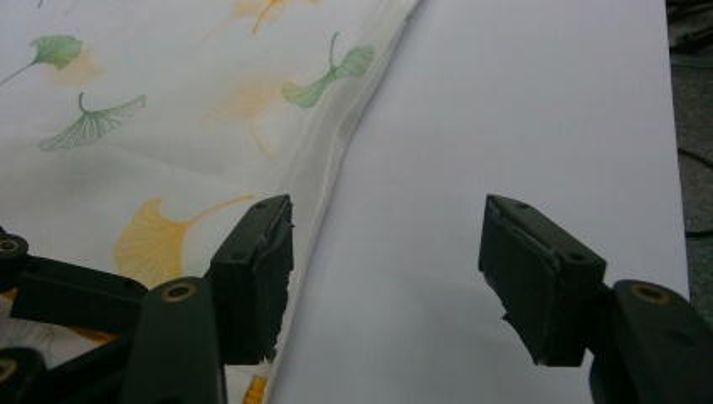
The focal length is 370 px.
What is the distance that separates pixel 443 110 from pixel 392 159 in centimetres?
3.8

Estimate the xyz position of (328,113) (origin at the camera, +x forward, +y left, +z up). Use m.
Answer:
(0.186, 0.014, 0.045)

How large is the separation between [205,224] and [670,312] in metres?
0.155

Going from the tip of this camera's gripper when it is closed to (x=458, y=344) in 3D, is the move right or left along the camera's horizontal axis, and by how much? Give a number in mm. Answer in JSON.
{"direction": "right", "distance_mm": 27}

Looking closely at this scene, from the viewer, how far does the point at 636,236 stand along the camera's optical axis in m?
0.139

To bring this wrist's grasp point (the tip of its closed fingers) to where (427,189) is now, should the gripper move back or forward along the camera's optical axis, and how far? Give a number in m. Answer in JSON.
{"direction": "forward", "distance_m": 0.047}

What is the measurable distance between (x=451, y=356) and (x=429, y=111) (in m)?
0.113

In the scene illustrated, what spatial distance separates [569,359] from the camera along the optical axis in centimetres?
7.2

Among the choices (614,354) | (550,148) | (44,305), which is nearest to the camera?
(614,354)

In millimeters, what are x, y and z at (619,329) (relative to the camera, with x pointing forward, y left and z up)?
(61, -44, -21)

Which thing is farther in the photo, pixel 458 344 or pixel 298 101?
pixel 298 101

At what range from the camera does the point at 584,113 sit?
6.75 inches

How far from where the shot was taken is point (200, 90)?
20.7 cm

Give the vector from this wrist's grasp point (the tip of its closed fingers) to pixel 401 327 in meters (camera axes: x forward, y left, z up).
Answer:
(0.019, -0.007, -0.039)

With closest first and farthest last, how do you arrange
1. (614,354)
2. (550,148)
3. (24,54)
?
1. (614,354)
2. (550,148)
3. (24,54)

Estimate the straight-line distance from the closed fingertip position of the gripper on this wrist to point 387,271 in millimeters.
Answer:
37

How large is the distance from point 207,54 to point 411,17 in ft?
0.418

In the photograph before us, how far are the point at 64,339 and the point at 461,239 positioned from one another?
0.509 feet

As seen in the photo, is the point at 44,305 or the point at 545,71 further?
the point at 545,71

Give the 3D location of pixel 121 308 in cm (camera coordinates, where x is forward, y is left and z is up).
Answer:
(11.5, 7.4, -3.4)

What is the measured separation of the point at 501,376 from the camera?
12.0cm

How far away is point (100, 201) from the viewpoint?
17.5 cm

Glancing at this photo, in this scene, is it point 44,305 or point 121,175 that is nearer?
point 44,305

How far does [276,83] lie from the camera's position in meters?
0.202

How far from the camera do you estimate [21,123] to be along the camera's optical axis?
0.698 feet

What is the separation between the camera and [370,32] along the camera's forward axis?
0.217 meters

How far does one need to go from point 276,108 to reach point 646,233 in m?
0.173
